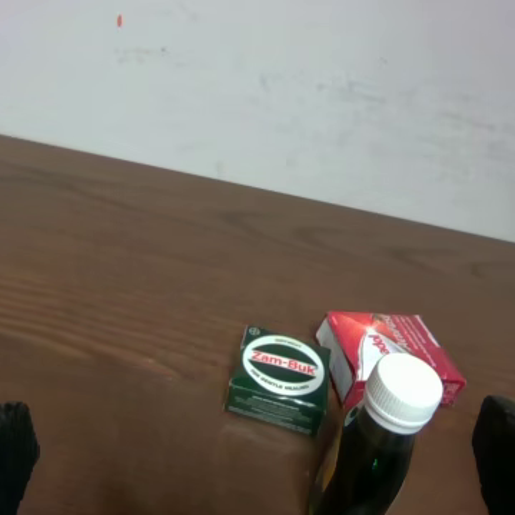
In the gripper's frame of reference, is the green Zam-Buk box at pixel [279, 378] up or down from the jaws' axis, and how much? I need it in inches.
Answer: down: 5.0
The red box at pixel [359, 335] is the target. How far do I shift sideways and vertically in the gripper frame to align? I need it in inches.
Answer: right: 3.3, down: 4.9
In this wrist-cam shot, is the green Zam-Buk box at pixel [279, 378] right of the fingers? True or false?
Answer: true
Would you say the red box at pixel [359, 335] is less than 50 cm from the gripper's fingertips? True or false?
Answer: true
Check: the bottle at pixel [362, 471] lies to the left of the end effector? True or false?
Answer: false
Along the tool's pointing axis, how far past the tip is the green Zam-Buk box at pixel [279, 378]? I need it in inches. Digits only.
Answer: 6.4
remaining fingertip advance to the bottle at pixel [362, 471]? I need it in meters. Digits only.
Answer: 0.072
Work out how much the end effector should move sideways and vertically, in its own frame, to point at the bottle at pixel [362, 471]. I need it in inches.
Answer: right: 2.1, down: 4.0
